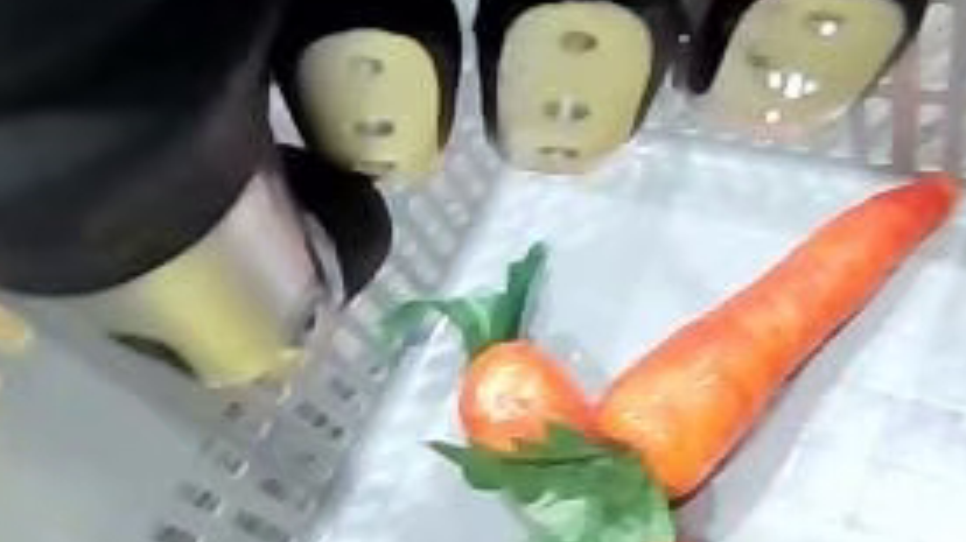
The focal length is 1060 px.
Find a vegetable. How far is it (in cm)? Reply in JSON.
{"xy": [691, 396], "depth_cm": 31.0}
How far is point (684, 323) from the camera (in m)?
0.35
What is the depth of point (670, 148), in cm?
38.1
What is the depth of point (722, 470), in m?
0.32
